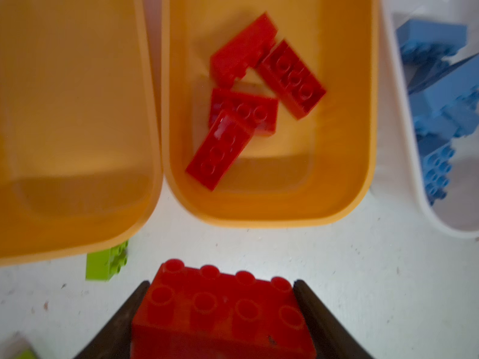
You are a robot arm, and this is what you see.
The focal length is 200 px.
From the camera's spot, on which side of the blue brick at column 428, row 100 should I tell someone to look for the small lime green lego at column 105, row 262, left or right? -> left
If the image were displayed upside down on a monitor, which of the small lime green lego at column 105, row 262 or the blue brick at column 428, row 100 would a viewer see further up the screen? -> the small lime green lego
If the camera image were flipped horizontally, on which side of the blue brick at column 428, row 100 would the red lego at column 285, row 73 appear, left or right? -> right
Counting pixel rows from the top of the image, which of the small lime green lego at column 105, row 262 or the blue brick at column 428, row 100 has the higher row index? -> the small lime green lego
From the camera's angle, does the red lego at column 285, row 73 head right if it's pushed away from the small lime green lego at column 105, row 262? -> yes
